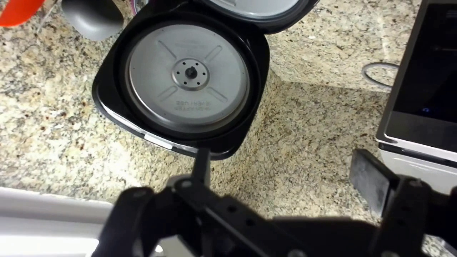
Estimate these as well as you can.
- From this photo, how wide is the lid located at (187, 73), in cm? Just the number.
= 18.3
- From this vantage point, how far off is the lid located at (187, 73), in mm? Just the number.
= 398
